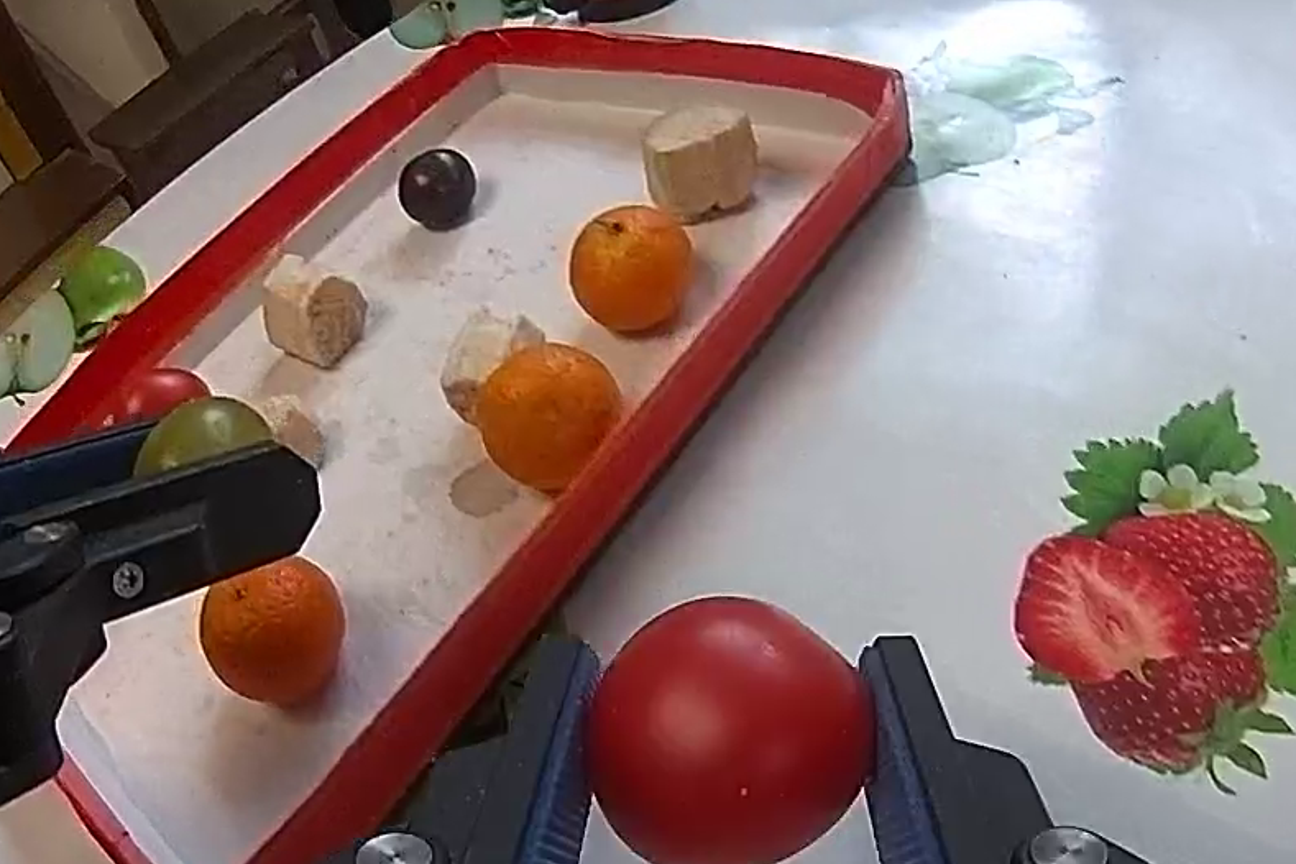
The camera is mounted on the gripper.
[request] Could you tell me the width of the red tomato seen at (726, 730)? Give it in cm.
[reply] Approximately 3.2 cm.
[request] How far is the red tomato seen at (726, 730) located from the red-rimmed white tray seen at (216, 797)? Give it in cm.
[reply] Approximately 17.3 cm.
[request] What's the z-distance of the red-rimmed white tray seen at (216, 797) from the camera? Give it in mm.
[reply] Approximately 209 mm.
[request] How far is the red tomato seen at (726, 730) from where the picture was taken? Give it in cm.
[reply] Approximately 10.4 cm.
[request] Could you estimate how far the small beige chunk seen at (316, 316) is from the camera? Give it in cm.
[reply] Approximately 30.0 cm.
